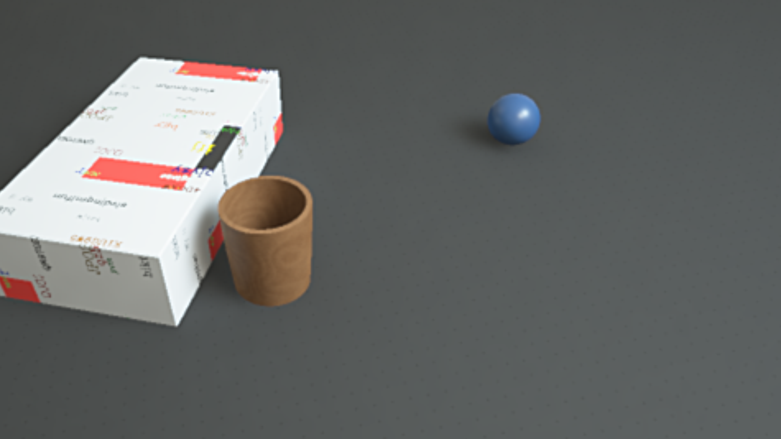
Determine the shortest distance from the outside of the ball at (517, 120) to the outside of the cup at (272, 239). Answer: 19.1 centimetres
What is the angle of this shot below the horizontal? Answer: 40 deg
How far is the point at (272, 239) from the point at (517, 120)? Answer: 23.7 centimetres
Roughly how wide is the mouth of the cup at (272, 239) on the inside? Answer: 4.6 centimetres
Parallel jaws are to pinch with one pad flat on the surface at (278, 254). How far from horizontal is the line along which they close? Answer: 3 deg
